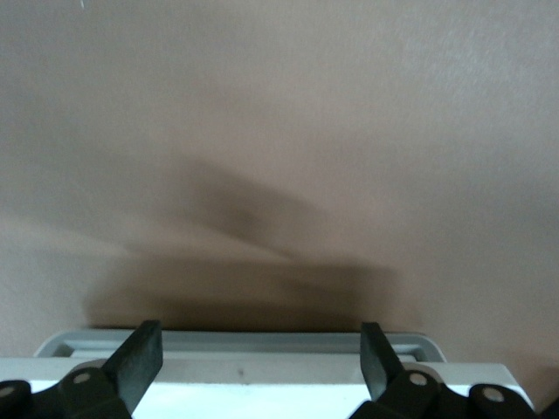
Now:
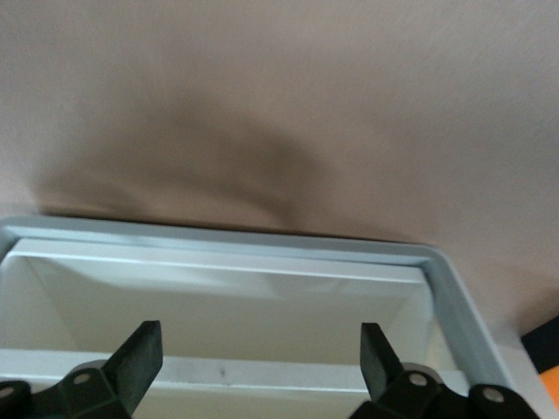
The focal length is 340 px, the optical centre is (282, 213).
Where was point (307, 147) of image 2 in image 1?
[302, 262]
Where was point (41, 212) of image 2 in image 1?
[89, 325]
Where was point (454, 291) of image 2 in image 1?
hidden
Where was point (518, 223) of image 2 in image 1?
[492, 308]
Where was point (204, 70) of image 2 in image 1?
[219, 215]
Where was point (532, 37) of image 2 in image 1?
[454, 176]
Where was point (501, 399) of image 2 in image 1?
on the gripper
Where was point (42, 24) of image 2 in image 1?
[107, 196]
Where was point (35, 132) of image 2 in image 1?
[92, 265]
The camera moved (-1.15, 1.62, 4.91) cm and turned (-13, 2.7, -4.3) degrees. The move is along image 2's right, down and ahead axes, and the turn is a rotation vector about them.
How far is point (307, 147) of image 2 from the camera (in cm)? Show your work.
Same point in image 1: (302, 262)
Lens distortion: small
With the camera's turn undone = (302, 262) rotated by (13, -2.7, 4.3) degrees = (285, 185)
Parallax in y = 185 - 147 = 38 px
Pixels from centre = 185 - 213 = -28 px
Depth = (focal length * move down - pixels from centre * move ahead) / parallax = (340 * 1.62 - (-28) * 4.91) / 38 = (550.8 - (-137.48)) / 38 = 688.28 / 38 = 18.1 cm
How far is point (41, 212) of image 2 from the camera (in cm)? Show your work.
Same point in image 1: (89, 325)
Lens distortion: small
With the camera's turn undone = (89, 325) rotated by (13, -2.7, 4.3) degrees = (71, 231)
Parallax in x = 71 - 41 = 30 px
Pixels from centre = 71 - 282 = -211 px
Depth = (focal length * move right - pixels from centre * move ahead) / parallax = (340 * (-1.15) - (-211) * 4.91) / 30 = (-391 - (-1036.01)) / 30 = 645.01 / 30 = 21.5 cm
